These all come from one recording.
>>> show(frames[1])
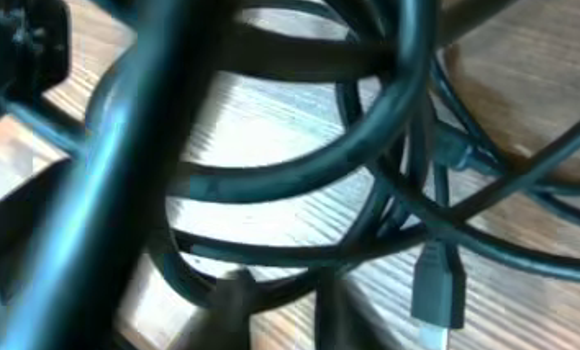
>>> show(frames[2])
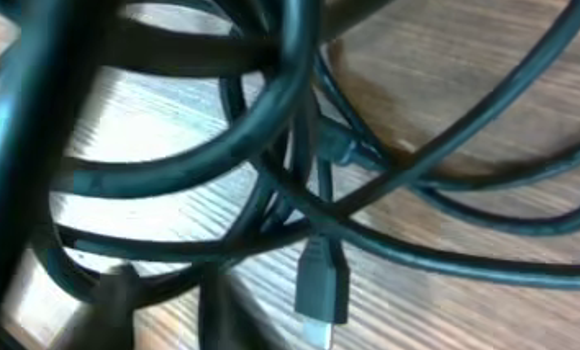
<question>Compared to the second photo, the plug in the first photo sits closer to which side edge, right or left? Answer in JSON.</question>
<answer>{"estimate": "right"}</answer>
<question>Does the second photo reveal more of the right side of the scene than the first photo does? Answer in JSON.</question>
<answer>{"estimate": "yes"}</answer>
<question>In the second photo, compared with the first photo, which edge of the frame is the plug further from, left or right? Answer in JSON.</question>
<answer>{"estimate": "right"}</answer>
